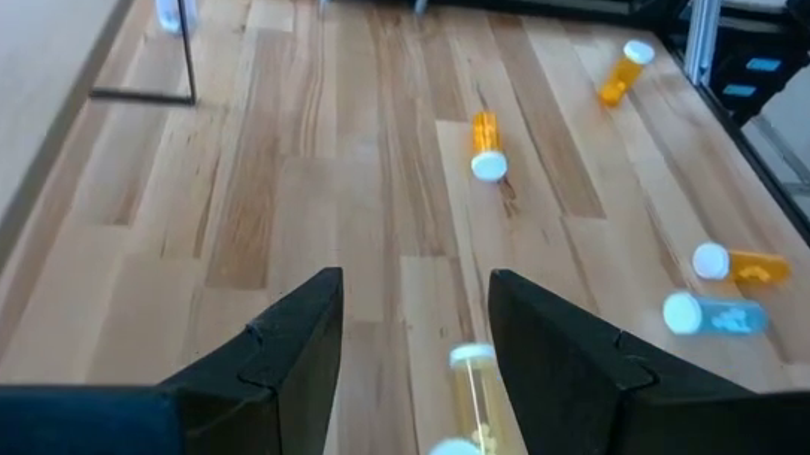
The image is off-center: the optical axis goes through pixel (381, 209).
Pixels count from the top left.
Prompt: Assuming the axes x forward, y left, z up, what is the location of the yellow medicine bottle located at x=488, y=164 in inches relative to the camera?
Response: (15.0, -3.3, 1.4)

